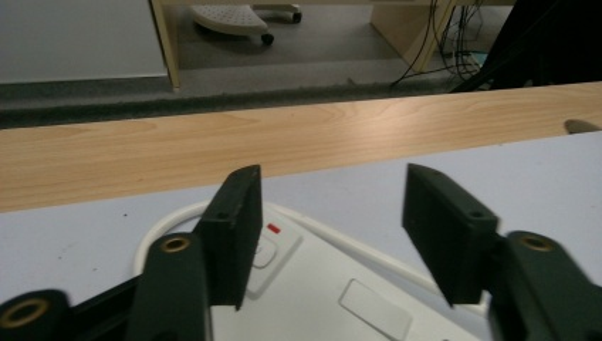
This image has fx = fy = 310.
farther target (pixel (246, 33), pixel (327, 313)) - pixel (246, 33)
the strip near (320, 299) depth estimate - 13.2 cm
sensor-to-pixel (514, 215) distance - 20.8 cm
dist the strip near (320, 299) to pixel (246, 33) - 161.9 cm
lens-to-pixel (283, 219) distance - 15.5 cm
estimated depth of pixel (74, 60) - 108.5 cm
